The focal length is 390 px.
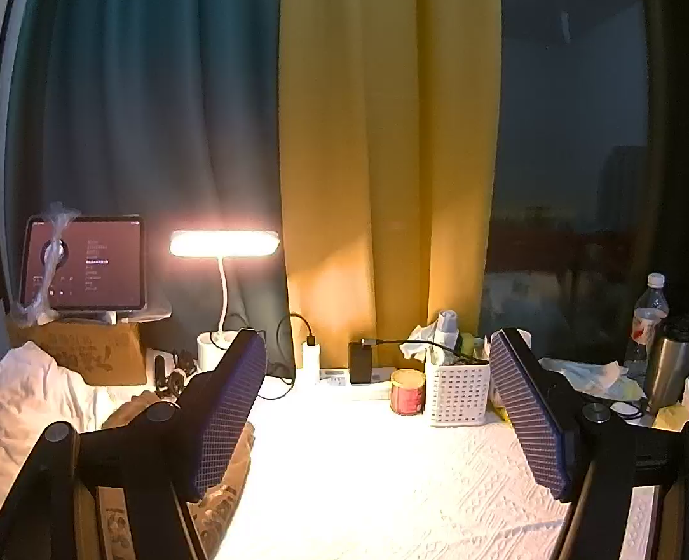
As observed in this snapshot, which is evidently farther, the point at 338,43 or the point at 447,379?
the point at 447,379

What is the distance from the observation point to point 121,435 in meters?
0.07

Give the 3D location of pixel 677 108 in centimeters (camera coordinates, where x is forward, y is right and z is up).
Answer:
(67.5, 87.3, 42.2)

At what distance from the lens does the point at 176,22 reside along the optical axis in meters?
0.47

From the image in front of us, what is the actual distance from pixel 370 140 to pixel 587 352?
0.79 m

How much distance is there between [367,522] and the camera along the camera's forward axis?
1.334 feet

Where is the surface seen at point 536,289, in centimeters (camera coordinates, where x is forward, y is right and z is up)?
(83.9, 44.5, -3.2)

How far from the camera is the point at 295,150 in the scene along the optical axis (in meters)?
0.57

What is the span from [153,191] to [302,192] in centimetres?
27.4

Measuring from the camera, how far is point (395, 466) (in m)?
0.50

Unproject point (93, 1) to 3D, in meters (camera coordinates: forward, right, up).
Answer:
(0.499, -0.511, 0.509)

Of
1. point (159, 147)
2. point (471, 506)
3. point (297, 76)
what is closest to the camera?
point (471, 506)

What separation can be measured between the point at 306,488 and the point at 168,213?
48.9 centimetres

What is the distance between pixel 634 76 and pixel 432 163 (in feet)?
2.32

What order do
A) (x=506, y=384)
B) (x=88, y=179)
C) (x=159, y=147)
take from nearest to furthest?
1. (x=506, y=384)
2. (x=159, y=147)
3. (x=88, y=179)

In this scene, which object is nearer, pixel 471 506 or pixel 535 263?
pixel 471 506

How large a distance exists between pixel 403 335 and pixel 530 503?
0.38 m

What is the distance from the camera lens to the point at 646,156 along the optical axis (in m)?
0.77

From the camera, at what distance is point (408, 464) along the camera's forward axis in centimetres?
50.5

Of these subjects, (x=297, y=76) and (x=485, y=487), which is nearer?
(x=485, y=487)

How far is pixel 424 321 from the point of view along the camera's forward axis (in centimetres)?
68.2

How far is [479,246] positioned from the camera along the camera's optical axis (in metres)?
0.56

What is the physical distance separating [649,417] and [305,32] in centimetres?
83.9
